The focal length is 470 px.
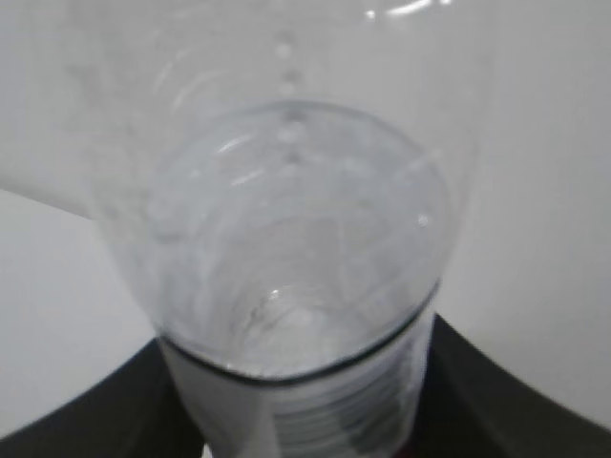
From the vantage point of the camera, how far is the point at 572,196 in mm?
469

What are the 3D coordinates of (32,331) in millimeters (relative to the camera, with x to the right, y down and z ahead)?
(-209, 91, 359)

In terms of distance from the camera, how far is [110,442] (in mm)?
61

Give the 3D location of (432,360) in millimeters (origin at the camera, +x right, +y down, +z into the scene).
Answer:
(23, 27, 86)

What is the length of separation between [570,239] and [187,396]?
0.499 meters

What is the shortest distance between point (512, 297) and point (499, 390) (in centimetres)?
49.9

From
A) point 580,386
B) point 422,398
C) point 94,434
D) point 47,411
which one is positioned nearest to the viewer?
point 94,434

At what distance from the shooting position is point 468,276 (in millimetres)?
518

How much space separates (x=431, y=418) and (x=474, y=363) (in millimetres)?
13

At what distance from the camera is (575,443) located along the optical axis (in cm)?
6.0

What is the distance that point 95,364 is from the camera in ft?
1.168

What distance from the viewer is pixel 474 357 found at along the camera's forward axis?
0.086 m

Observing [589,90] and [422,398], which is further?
[589,90]

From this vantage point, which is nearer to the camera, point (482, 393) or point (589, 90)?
point (482, 393)

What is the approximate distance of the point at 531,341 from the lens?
21.79 inches

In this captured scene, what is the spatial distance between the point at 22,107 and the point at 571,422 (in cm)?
52.4

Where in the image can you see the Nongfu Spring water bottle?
(297, 259)

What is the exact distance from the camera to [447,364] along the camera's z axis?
83 mm
